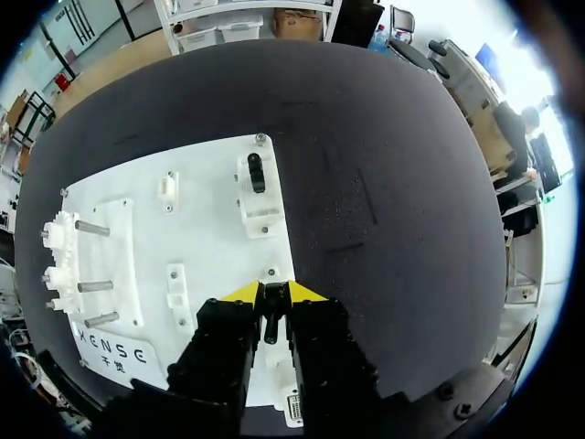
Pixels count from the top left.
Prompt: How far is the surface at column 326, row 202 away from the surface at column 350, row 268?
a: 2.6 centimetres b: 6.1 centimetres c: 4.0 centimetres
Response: b

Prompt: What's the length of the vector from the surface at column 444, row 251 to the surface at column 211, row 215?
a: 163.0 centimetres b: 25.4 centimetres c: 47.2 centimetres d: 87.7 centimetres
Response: b

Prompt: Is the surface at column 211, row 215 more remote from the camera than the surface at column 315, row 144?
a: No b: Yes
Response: a

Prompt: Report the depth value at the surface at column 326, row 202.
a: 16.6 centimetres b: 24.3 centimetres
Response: a

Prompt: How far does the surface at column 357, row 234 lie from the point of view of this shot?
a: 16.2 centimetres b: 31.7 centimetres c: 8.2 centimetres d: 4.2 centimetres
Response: a

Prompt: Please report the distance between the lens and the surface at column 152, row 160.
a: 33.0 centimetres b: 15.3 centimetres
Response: b

